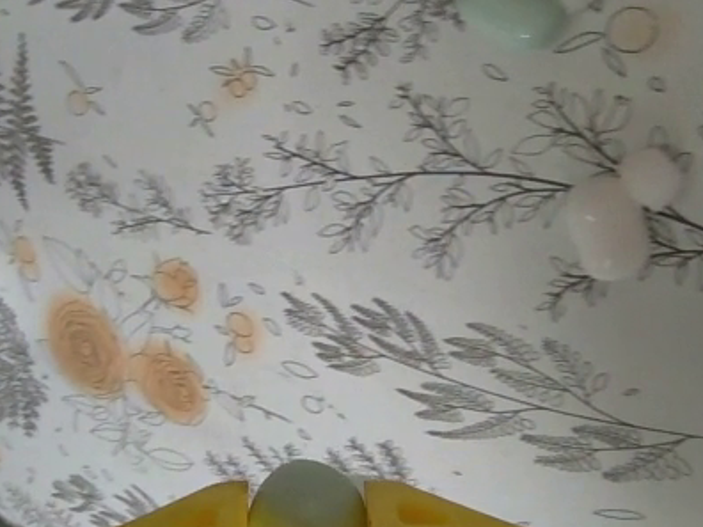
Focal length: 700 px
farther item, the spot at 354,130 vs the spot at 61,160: spot at 61,160
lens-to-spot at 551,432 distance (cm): 17.4
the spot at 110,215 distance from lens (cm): 22.2
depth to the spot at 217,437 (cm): 22.9
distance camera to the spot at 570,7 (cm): 13.7
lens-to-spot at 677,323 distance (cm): 15.3
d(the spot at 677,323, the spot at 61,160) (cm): 18.7
